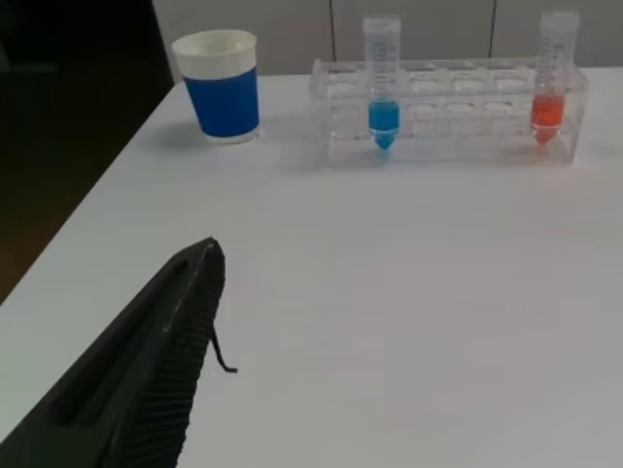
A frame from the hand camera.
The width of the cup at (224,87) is 6.3 cm.
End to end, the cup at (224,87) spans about 10.7 cm.
